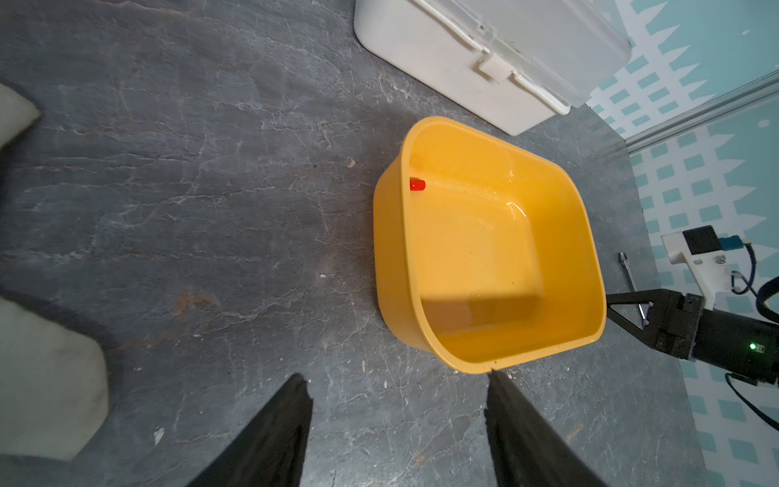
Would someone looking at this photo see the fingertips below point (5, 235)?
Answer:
yes
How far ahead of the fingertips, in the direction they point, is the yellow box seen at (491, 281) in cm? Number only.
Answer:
16.7
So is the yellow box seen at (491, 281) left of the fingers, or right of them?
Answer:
right
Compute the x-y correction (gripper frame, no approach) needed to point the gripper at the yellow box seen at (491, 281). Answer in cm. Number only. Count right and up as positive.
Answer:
[10.1, -7.6]
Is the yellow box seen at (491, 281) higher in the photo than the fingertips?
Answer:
yes
